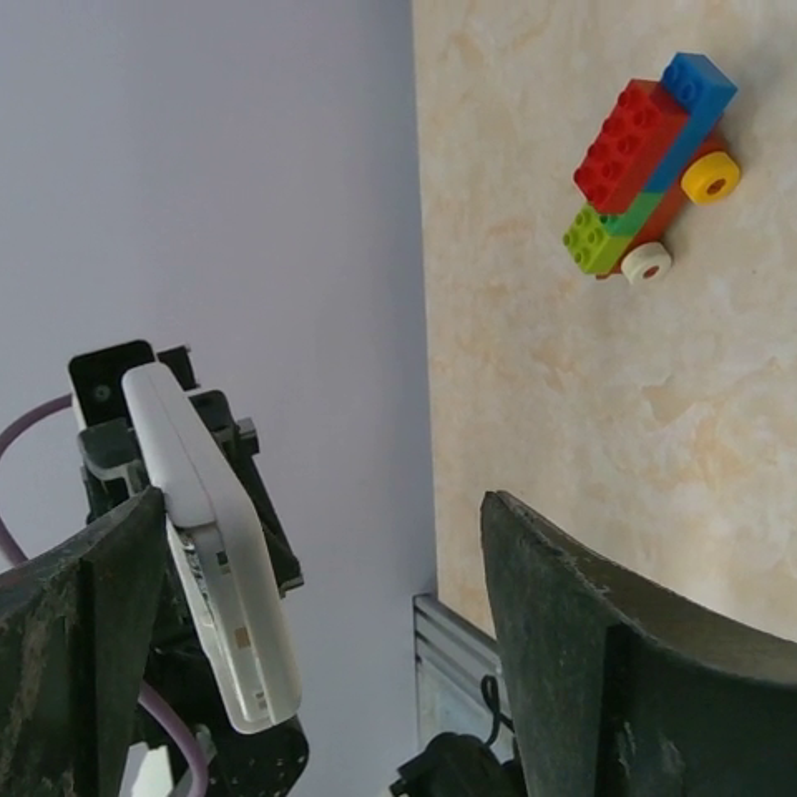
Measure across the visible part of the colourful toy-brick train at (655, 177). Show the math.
True size ≈ 13.1 cm
Edge pixels: (598, 277), (719, 69)
Size in the image = √((719 − 598)² + (277 − 69)²) = 241 px
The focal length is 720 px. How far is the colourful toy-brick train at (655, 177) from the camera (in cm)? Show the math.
Depth = focal length × true size / size in the image = 720 × 13.1 / 241 = 39.1 cm
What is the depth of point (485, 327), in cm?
64.4
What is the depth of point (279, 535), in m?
0.267
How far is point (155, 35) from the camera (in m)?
0.689
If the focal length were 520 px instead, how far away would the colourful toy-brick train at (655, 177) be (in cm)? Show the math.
Depth = focal length × true size / size in the image = 520 × 13.1 / 241 = 28.3 cm
